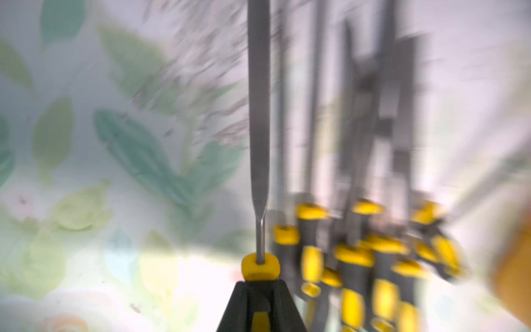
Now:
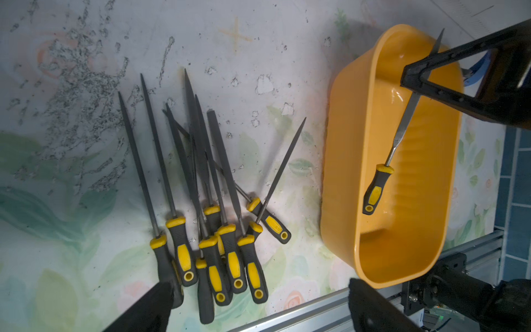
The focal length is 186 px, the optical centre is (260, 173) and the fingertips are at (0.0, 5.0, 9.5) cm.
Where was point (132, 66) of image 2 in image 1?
out of view
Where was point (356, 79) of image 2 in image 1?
out of view
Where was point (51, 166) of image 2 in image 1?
[174, 94]
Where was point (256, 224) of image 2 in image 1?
[422, 245]
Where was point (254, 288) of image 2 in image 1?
out of view
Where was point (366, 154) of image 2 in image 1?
out of view
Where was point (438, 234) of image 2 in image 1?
out of view
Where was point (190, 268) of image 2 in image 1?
[316, 280]
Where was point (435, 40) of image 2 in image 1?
out of view
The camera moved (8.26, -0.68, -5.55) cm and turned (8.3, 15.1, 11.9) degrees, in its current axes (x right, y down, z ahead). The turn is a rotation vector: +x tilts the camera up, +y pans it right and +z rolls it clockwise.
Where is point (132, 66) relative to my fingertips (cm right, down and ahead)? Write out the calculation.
In image 1: out of view, so can't triangulate
Depth ≈ 15.0 cm
Right of the camera ≈ -10.3 cm
Down from the camera ≈ -8.1 cm
Offset = (right, down, depth) − fingertips = (-10.3, -8.1, 15.0) − (0.0, 5.0, 9.5) = (-10.3, -13.1, 5.5) cm
Is that point where the fingertips would close? no
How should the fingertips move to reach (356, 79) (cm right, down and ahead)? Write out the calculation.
In image 1: out of view, so can't triangulate
Depth ≈ 17.6 cm
Right of the camera ≈ 9.1 cm
Down from the camera ≈ -8.4 cm
Offset = (right, down, depth) − fingertips = (9.1, -8.4, 17.6) − (0.0, 5.0, 9.5) = (9.1, -13.4, 8.1) cm
Is that point where the fingertips would close? no
